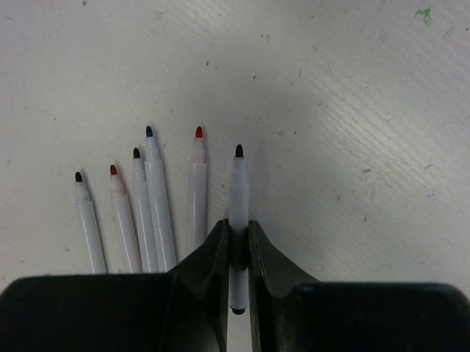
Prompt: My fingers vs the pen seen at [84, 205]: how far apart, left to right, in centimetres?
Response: 9 centimetres to the left to line up with the pen seen at [84, 205].

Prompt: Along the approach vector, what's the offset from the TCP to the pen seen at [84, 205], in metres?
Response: Around 0.01 metres to go.

